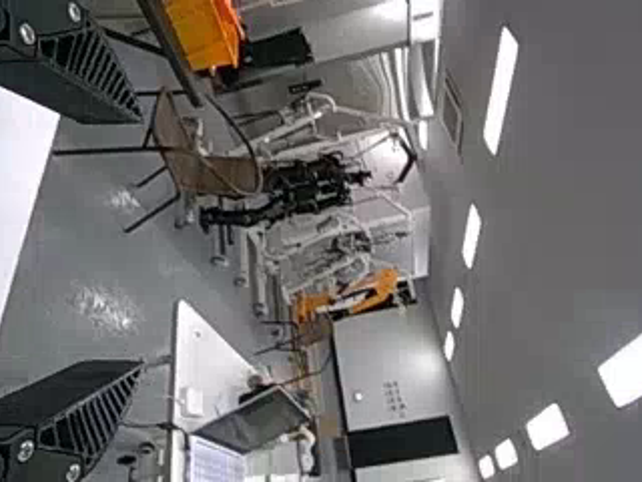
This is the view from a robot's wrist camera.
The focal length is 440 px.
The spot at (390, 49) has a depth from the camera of 500.2 centimetres.
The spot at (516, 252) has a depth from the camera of 431.0 centimetres.
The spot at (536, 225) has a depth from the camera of 381.2 centimetres.
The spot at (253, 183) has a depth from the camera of 220.8 centimetres.
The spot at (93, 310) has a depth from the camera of 189.6 centimetres.
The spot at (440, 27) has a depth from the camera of 480.9 centimetres.
